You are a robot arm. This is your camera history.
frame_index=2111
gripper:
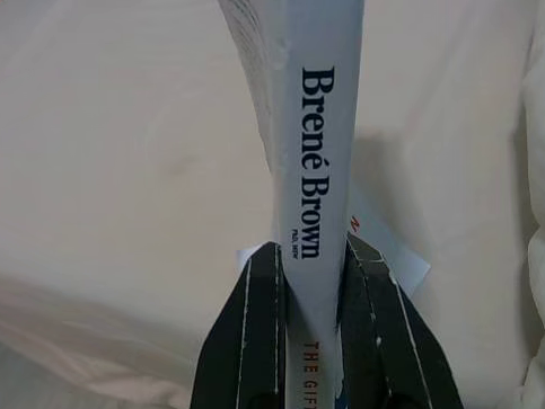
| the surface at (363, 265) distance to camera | 87 mm |
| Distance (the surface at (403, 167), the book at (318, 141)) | 261 mm |
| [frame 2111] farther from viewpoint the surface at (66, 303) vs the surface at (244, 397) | the surface at (66, 303) |
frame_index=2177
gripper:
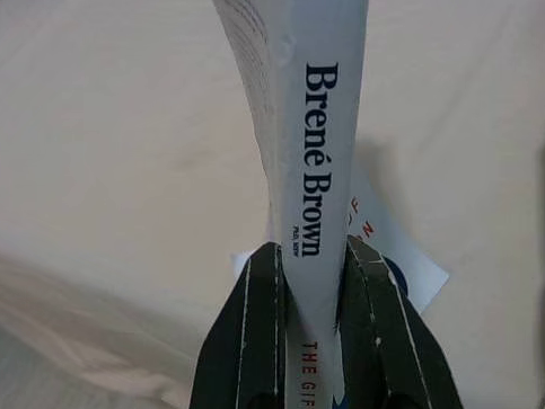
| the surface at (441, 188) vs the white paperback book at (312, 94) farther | the surface at (441, 188) |
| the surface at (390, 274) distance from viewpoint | 84 mm |
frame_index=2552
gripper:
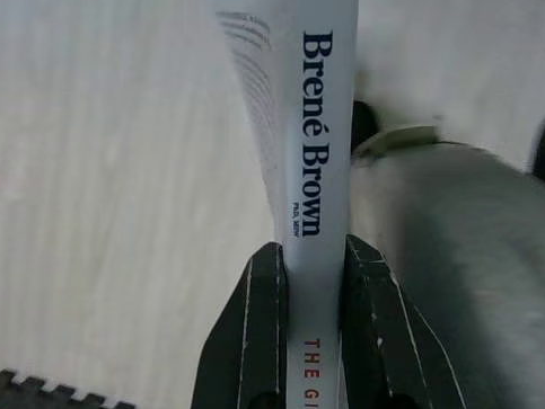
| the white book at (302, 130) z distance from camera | 78 mm |
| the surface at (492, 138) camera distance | 598 mm |
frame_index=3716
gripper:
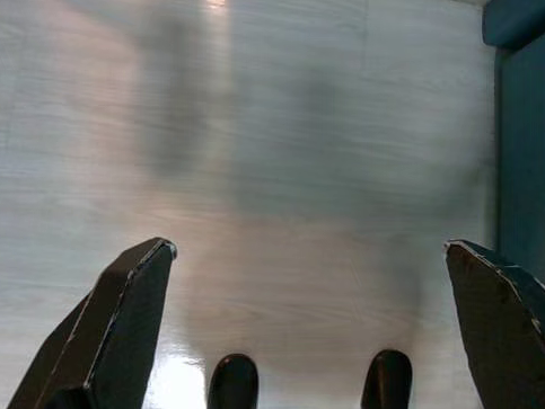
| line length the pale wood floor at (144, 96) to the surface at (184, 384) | 423 mm |
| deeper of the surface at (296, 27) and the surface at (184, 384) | the surface at (296, 27) |
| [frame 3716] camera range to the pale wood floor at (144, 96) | 704 mm |
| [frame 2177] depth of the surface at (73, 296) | 404 mm |
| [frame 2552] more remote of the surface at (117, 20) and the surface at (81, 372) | the surface at (81, 372) |
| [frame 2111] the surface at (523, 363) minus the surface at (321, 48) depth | 178 mm |
